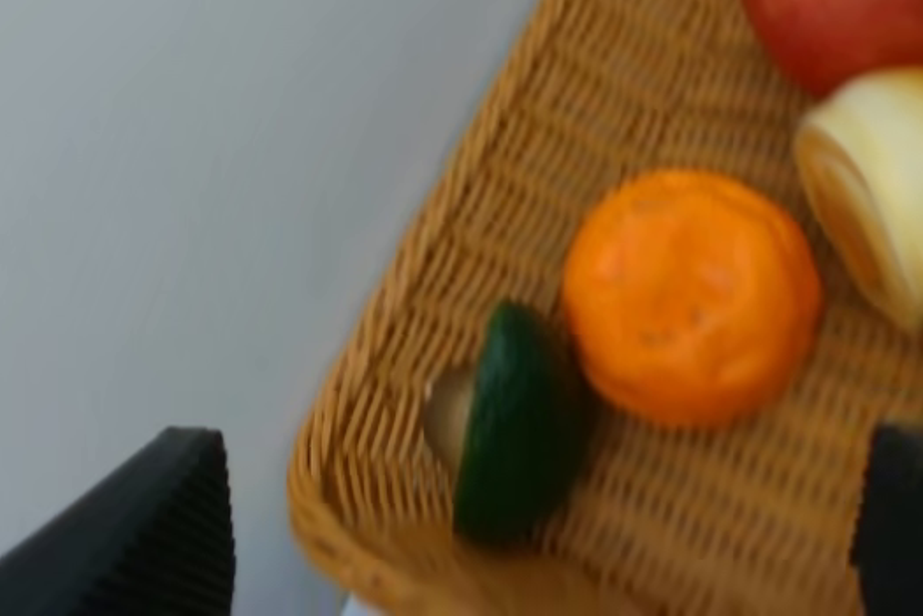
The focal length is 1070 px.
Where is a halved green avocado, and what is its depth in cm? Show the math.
Location: (512, 425)
Edge pixels: (456, 495), (569, 355)
Size in the image = √((569 − 456)² + (495 − 355)²) = 180 px
Actual size ≈ 4.9 cm
Depth = focal length × actual size / size in the image = 1070 × 4.9 / 180 = 29.1 cm
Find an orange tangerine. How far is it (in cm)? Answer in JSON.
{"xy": [691, 294], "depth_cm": 28.4}
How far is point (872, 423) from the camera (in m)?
0.297
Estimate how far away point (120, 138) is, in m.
0.280
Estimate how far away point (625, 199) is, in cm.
30.1
